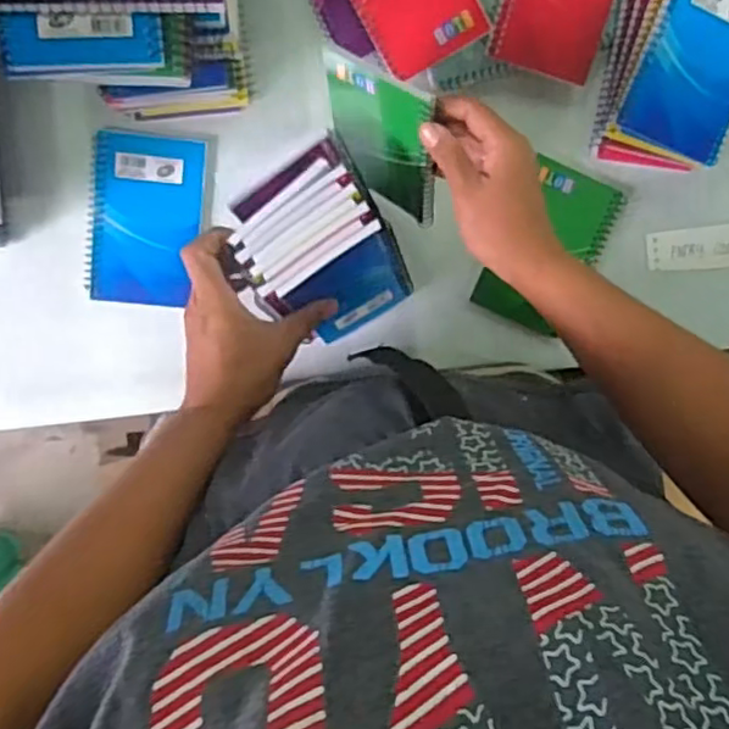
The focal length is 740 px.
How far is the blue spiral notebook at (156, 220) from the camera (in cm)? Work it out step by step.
Edge pixels: (150, 133), (150, 307)
Actual size: about 13.6 cm
Apparent size = 307 - 133 = 174 px
Depth = focal length * actual size / apparent size = 740 * 13.6 / 174 = 57.8 cm
